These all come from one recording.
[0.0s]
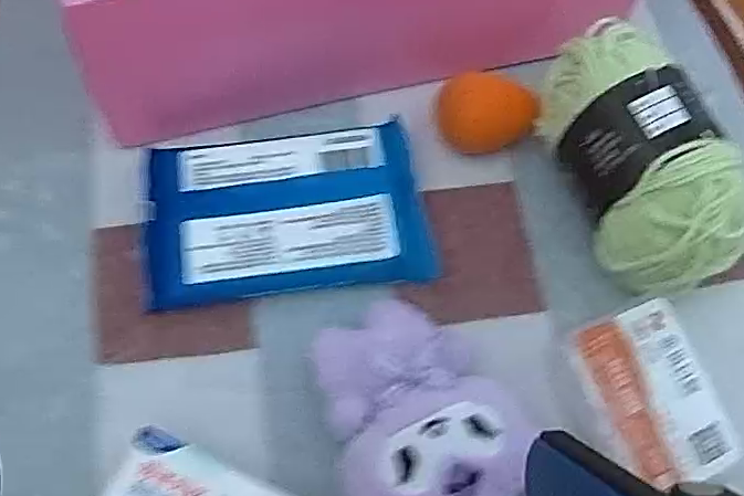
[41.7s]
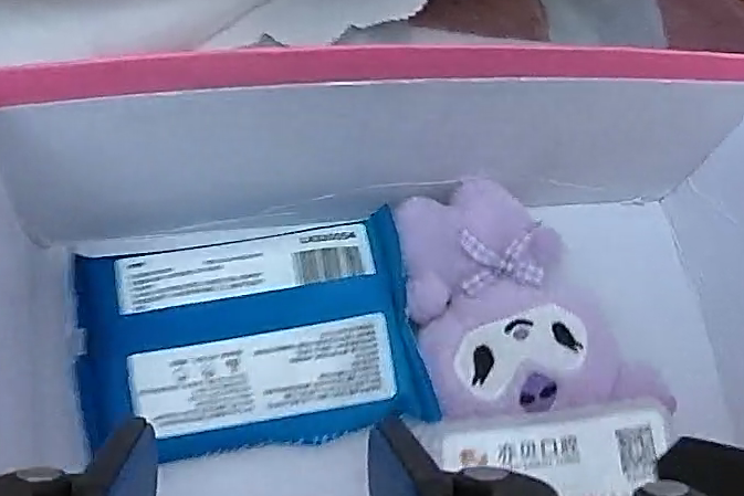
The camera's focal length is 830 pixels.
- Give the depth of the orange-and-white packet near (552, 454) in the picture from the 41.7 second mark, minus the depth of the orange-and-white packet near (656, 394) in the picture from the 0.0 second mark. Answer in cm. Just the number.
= -6.7
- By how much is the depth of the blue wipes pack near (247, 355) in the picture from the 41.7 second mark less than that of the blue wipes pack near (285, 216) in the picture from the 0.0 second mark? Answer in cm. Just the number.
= 7.9
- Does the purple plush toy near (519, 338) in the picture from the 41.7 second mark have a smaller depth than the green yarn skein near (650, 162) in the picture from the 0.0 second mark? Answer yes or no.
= Yes.
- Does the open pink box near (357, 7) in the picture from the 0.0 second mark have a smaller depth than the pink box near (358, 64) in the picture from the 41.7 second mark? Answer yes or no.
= No.
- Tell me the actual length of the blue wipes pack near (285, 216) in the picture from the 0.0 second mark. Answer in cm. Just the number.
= 12.4
